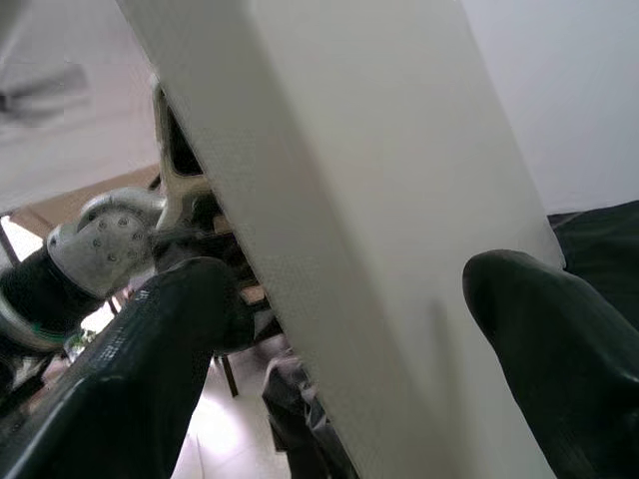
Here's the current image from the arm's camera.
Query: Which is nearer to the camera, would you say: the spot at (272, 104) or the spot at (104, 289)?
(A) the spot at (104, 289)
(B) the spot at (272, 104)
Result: (B) the spot at (272, 104)
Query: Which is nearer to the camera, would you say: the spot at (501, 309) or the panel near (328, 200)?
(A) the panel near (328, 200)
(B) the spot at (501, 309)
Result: (B) the spot at (501, 309)
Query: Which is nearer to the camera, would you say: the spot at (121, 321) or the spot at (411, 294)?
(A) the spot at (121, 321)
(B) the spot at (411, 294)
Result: (A) the spot at (121, 321)
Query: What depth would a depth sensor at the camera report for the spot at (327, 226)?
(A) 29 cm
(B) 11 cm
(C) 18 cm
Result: (B) 11 cm
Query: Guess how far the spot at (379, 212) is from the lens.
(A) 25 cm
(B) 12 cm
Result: (B) 12 cm
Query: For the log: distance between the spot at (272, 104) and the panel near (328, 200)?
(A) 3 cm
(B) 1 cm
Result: (A) 3 cm
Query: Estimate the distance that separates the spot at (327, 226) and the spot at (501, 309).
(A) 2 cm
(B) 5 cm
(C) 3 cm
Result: (B) 5 cm
